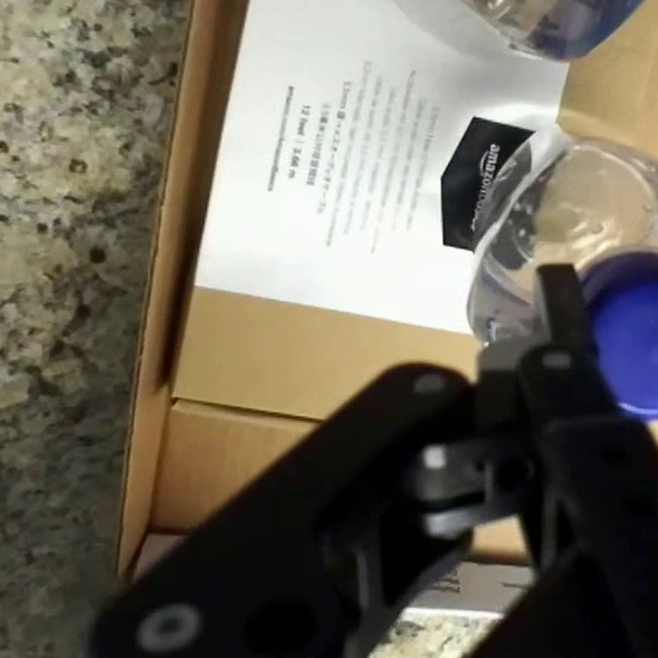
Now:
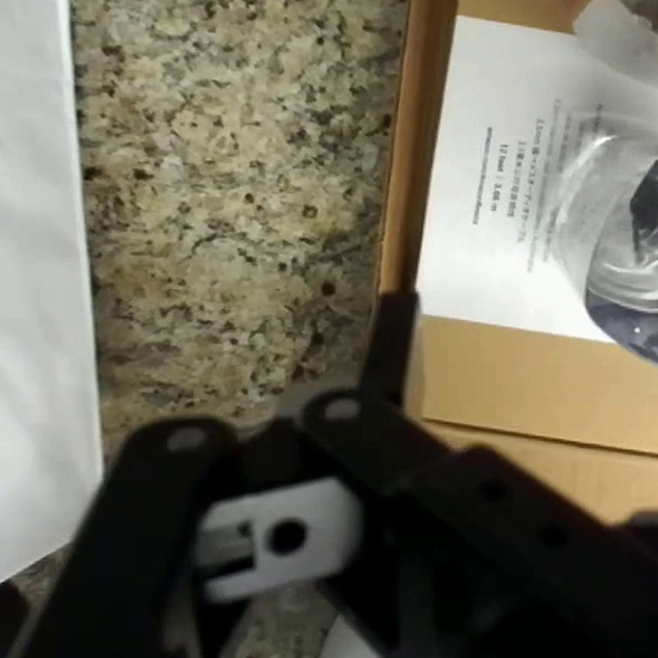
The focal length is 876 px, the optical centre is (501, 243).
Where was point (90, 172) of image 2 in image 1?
out of view
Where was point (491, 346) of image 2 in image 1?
[283, 324]
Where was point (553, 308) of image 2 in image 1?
[347, 284]
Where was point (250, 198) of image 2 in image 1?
[3, 147]
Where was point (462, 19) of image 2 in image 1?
out of view
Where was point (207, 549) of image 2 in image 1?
on the gripper
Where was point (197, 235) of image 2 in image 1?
out of view
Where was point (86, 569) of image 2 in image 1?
on the gripper
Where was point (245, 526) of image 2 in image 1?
on the gripper
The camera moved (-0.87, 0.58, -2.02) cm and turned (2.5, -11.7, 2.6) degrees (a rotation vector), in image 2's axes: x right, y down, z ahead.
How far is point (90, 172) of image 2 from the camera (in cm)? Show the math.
In image 1: out of view, so can't triangulate
Estimated depth ≈ 40.0 cm
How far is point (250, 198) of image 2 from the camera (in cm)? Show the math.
In image 1: (3, 147)
Lens distortion: small
With the camera's turn undone = (3, 147) rotated by (-2.5, 11.7, -2.6) degrees = (216, 209)
Parallax in x = 216 - 250 = -34 px
Pixels from centre = 216 - 501 = -285 px
Depth = (focal length × move right - pixels from centre × move ahead) / parallax = (876 × (-0.87) - (-285) × (-2.02)) / (-34) = (-762.12 - 575.7) / (-34) = -1337.82 / (-34) = 39.3 cm
